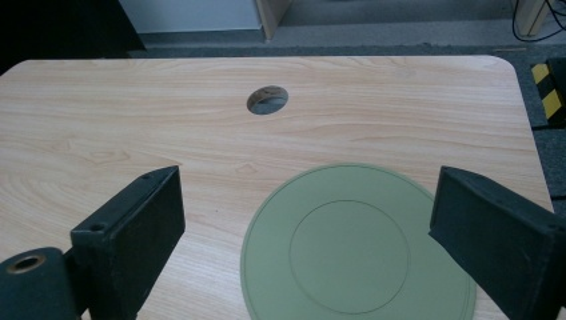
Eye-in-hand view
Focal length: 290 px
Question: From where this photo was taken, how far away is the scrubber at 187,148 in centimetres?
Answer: I don't see any scrubber in this image.

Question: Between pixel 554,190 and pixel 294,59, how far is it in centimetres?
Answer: From pixel 294,59 to pixel 554,190 it is 91.0 cm.

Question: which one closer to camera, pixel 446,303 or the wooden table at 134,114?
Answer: For pixel 446,303 versus the wooden table at 134,114, closer to the camera is pixel 446,303.

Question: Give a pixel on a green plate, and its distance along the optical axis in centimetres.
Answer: 358,246, 21.0 cm

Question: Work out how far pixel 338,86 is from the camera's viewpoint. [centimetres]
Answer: Judging by eye, pixel 338,86 is 32.9 cm from the camera.

